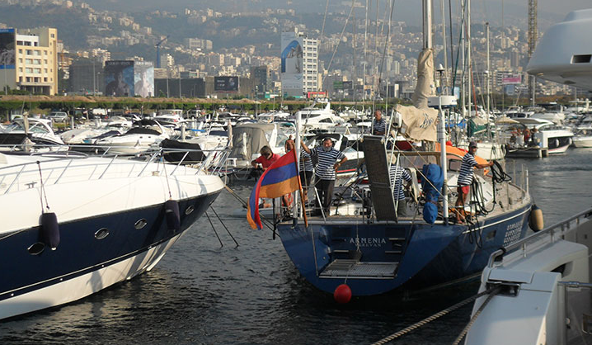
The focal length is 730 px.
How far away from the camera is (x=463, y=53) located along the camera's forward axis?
30997 mm

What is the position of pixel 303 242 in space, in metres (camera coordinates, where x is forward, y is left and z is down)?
(11.48, -0.12, 1.10)

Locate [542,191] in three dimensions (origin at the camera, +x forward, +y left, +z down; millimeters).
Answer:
(26871, -9126, 716)

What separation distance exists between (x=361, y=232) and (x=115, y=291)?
14.5 feet

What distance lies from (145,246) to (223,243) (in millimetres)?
4340

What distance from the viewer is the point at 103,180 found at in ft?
37.5

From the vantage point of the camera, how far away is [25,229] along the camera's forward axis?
10.2 meters

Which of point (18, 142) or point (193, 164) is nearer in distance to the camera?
point (193, 164)

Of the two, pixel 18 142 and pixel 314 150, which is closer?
pixel 314 150

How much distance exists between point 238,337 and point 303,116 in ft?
163

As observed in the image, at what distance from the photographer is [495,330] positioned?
595cm

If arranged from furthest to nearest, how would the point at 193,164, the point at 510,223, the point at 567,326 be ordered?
the point at 193,164 → the point at 510,223 → the point at 567,326

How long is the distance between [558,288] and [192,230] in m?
13.1

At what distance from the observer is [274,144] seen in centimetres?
3186

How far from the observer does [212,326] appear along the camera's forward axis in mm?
10941

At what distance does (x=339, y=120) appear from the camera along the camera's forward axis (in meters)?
55.4

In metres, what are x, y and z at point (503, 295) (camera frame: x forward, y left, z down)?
(6.28, -1.79, 1.06)

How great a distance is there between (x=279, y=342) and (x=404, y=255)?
93.2 inches

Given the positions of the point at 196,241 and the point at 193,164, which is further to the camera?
the point at 193,164

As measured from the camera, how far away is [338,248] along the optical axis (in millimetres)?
11644

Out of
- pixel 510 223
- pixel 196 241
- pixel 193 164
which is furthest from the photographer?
pixel 193 164

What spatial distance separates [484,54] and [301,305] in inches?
1751

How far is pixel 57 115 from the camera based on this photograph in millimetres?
76459
